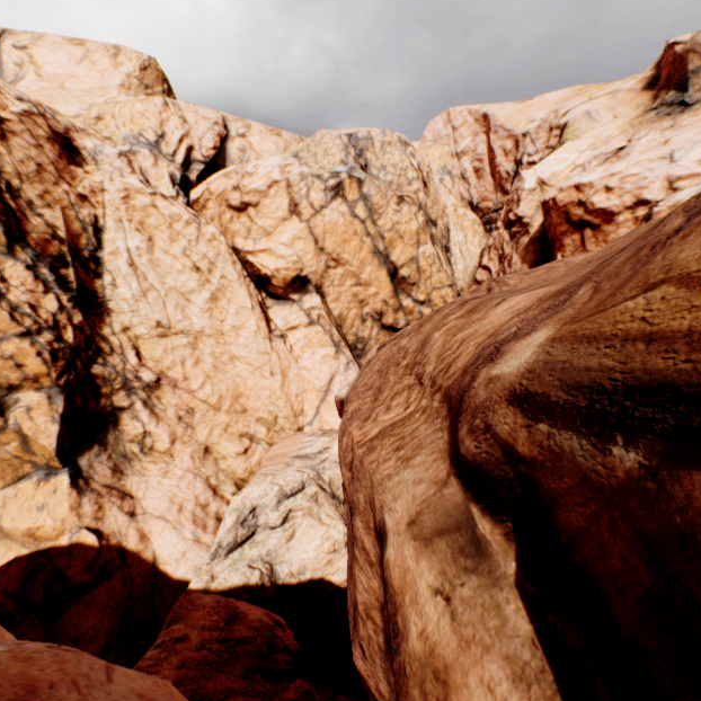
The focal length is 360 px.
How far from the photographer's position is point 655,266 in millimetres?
3495

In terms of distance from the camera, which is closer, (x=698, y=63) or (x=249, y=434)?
(x=249, y=434)

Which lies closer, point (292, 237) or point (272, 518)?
point (272, 518)

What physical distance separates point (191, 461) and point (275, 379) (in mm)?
6970

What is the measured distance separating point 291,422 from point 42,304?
44.5ft

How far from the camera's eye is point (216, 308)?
74.3 ft

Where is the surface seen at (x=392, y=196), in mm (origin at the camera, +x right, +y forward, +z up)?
(3343, 28756, 12219)

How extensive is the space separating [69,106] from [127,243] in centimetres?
1310

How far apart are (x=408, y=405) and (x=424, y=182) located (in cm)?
3162

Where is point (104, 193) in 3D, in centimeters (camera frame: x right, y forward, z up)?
(-1323, 1941, 843)

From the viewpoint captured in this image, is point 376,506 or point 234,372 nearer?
point 376,506

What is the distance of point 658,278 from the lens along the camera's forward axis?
10.2 ft

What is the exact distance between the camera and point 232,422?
20.3 metres

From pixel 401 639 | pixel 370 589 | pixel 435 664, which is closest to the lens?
pixel 435 664

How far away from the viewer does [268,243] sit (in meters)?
25.8

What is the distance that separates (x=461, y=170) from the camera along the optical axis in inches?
1684

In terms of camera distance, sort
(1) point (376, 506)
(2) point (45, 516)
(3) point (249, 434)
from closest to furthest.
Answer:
(1) point (376, 506), (2) point (45, 516), (3) point (249, 434)

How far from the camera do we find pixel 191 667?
9.95 metres

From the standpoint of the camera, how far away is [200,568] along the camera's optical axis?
579 inches

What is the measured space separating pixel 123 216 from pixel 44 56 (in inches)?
1738

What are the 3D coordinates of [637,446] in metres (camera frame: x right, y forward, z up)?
(1.81, 2.28, -0.61)

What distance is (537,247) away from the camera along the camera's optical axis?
2808 centimetres

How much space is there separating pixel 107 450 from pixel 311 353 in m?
12.8
